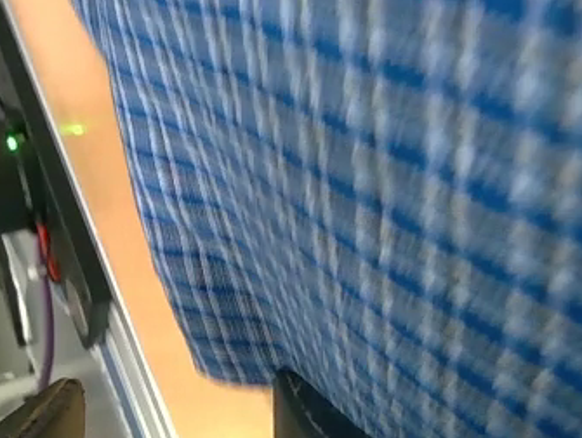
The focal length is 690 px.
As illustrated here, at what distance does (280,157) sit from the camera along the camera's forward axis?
0.346 feet

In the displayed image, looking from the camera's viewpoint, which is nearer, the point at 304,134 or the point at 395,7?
the point at 395,7

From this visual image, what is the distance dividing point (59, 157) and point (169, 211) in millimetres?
199

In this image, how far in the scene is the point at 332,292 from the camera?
11.0cm

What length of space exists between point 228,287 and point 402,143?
3.04 inches

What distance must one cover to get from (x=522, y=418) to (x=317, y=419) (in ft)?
0.11

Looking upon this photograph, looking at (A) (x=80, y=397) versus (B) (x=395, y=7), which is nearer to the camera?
(B) (x=395, y=7)

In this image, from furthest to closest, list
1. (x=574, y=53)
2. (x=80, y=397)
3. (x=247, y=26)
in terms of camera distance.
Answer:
(x=80, y=397) > (x=247, y=26) > (x=574, y=53)

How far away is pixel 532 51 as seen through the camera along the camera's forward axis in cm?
6.7

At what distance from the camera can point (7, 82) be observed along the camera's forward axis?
0.36 meters

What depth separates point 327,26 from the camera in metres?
0.09

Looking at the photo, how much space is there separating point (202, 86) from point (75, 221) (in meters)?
0.22

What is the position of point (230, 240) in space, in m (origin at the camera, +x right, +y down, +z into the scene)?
(-0.013, 0.005, 0.142)

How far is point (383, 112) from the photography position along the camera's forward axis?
0.275ft

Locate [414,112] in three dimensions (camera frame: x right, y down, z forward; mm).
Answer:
(13, -12, 80)

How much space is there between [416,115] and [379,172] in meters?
0.01

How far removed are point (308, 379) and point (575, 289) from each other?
0.251ft

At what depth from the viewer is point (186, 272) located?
0.509 feet

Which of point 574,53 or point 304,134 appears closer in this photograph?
point 574,53

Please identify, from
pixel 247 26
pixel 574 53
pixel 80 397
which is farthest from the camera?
pixel 80 397

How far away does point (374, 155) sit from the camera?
3.49 inches

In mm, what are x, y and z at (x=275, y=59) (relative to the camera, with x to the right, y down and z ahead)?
(-2, -21, 95)

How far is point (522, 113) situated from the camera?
0.229 ft
